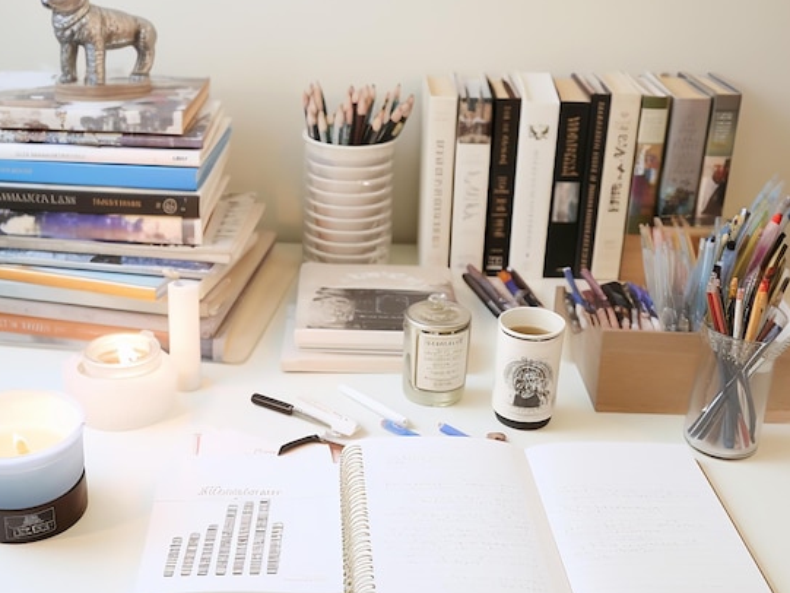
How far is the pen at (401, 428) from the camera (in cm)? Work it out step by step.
Edges: (381, 421), (418, 435)
True size across the view ≈ 3.7 cm
Apparent size = sqrt((418 - 381)^2 + (435 - 421)^2) = 40 px
Focal length ≈ 1050 px
Depth = focal length * true size / apparent size = 1050 * 3.7 / 40 = 97.1 cm
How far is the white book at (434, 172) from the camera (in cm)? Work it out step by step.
Edges: (440, 77), (433, 268)
True size across the view ≈ 22.6 cm
Apparent size = sqrt((440 - 433)^2 + (268 - 77)^2) = 191 px
Depth = focal length * true size / apparent size = 1050 * 22.6 / 191 = 124.2 cm
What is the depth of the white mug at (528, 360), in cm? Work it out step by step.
Edges: (533, 307), (523, 430)
True size across the view ≈ 11.4 cm
Apparent size = sqrt((533 - 523)^2 + (430 - 307)^2) = 123 px
Depth = focal length * true size / apparent size = 1050 * 11.4 / 123 = 97.3 cm
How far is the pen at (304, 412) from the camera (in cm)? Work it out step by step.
Edges: (252, 393), (357, 432)
True size across the view ≈ 10.5 cm
Apparent size = sqrt((357 - 252)^2 + (432 - 393)^2) = 112 px
Depth = focal length * true size / apparent size = 1050 * 10.5 / 112 = 98.4 cm
